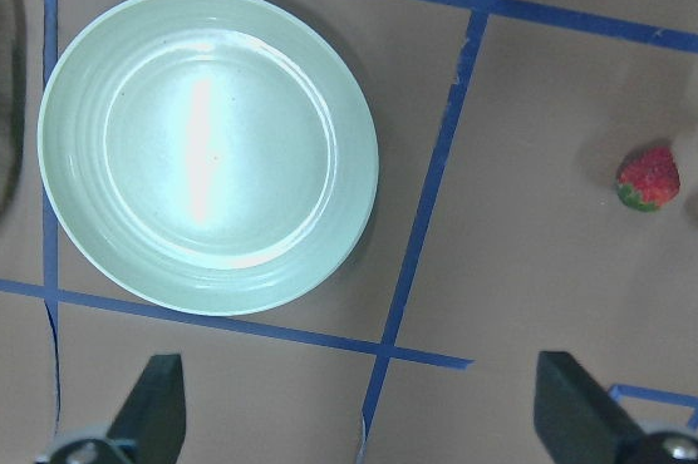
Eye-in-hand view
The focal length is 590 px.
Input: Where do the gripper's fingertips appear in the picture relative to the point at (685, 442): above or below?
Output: In the picture, the gripper's fingertips are above the point at (685, 442).
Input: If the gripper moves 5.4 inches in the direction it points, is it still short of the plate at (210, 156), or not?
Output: yes
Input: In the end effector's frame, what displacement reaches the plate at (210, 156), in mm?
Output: It's 81 millimeters left, 38 millimeters up and 211 millimeters forward in the gripper's frame.
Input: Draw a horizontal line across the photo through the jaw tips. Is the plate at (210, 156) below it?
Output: No.
